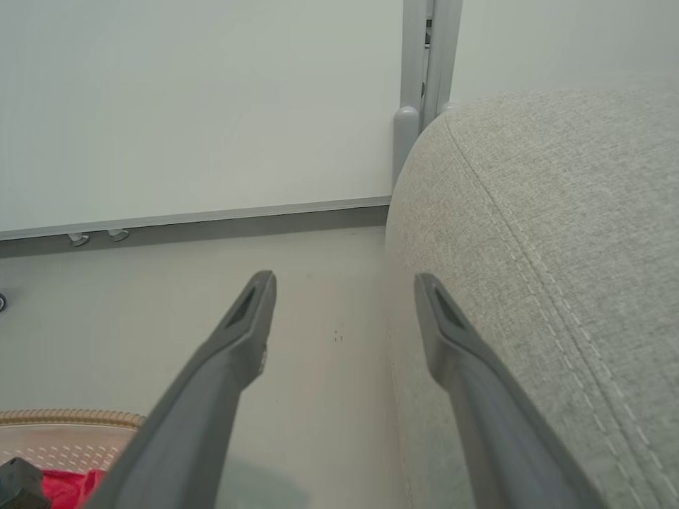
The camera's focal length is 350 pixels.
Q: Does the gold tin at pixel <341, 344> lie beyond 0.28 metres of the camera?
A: No gold tin in view, so I can't say.
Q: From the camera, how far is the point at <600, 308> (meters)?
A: Looks like 0.12 metres.
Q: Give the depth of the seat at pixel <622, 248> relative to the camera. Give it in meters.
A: Roughly 0.13 metres.
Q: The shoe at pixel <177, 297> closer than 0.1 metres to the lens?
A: This image doesn't seem to have a shoe in it.
